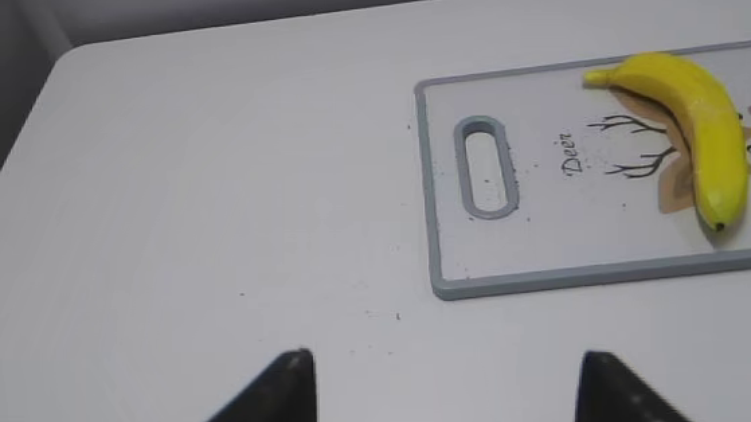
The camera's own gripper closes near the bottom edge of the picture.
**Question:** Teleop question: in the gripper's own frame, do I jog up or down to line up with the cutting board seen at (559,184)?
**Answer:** down

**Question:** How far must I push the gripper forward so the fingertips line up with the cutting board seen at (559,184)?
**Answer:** roughly 0.351 meters

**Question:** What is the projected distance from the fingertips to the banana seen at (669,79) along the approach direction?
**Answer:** roughly 0.399 meters

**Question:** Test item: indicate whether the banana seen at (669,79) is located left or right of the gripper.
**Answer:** right

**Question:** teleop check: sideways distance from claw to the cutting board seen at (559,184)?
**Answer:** right 0.087 meters

